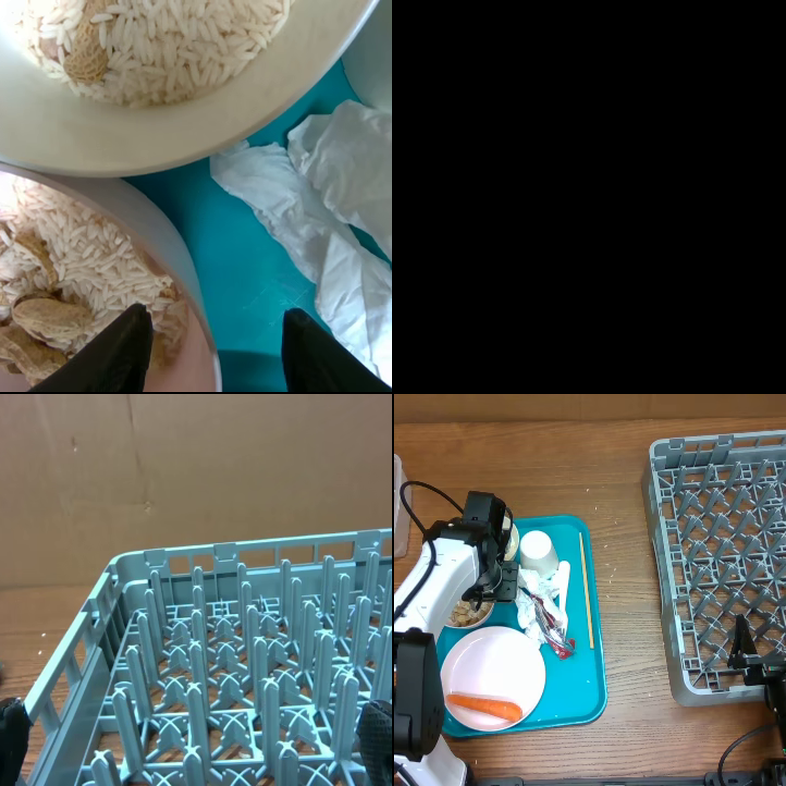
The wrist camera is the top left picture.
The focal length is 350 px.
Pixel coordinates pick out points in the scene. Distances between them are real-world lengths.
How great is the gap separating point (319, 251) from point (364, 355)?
32mm

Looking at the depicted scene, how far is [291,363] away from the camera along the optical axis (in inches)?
3.36

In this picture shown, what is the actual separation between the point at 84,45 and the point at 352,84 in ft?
0.25

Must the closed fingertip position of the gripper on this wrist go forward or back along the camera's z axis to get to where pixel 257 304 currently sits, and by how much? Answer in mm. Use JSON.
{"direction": "forward", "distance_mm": 42}

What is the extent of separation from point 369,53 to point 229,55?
35mm

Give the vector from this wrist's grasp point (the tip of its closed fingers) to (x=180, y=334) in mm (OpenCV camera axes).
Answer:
(-10, 15, 30)

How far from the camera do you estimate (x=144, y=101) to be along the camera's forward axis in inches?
4.08

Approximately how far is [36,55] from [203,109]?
5.3 centimetres

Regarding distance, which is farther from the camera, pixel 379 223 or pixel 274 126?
pixel 274 126

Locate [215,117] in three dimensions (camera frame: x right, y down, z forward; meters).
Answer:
(0.005, -0.018, 0.082)

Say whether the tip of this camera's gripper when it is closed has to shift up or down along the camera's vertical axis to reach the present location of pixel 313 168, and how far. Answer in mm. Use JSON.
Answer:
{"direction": "up", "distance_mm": 42}

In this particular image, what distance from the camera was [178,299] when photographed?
4.86 inches

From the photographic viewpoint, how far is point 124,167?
2.86 inches

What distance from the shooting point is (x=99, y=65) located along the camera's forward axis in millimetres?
99

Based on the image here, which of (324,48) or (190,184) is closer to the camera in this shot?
(324,48)

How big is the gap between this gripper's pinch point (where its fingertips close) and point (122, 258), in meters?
0.04

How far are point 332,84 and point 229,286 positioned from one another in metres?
0.08

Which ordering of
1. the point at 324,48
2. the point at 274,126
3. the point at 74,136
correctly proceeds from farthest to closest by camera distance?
the point at 274,126, the point at 74,136, the point at 324,48

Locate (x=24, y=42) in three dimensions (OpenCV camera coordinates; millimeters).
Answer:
(-48, -44, 103)

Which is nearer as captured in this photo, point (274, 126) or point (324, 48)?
point (324, 48)

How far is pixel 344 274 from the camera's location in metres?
0.09

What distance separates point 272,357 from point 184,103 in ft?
0.36

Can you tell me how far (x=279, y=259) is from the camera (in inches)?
5.10

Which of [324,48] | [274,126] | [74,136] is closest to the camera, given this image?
[324,48]

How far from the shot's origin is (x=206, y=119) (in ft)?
0.27

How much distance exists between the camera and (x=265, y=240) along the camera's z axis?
0.13 m

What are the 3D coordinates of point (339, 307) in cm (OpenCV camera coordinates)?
(4.0, 3.1, 9.6)
